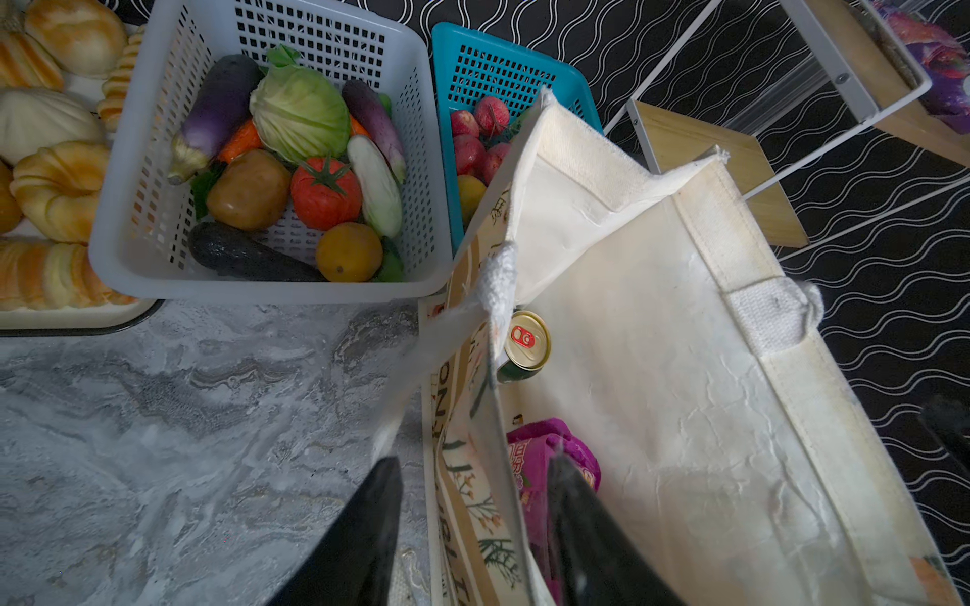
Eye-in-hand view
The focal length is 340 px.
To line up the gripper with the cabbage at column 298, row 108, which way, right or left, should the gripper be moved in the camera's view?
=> Left.
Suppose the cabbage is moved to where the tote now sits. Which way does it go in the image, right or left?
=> Right.
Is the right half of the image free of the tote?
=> No.
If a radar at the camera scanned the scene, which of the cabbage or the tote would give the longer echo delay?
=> The cabbage.
